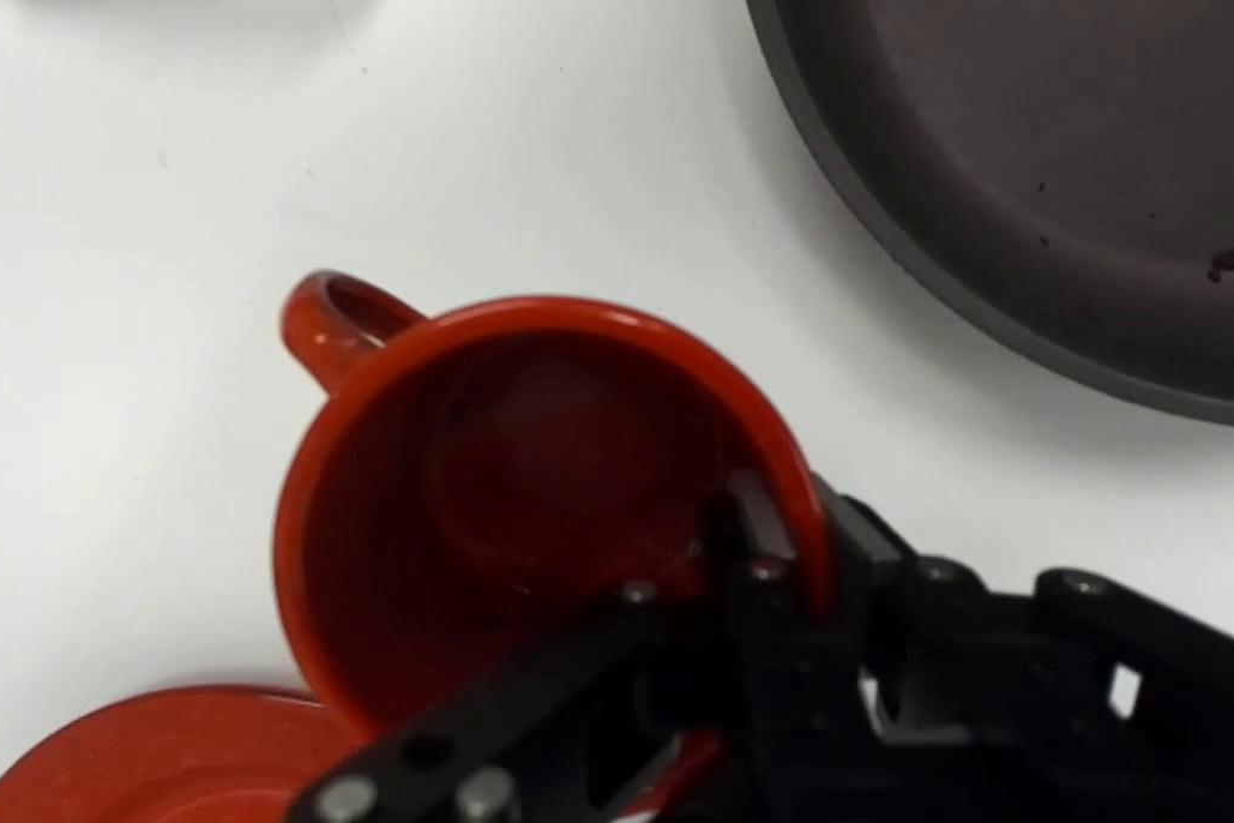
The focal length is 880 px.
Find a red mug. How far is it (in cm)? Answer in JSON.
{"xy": [535, 427], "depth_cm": 19.9}
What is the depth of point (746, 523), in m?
0.149
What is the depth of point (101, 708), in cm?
32.5
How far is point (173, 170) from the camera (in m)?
0.305
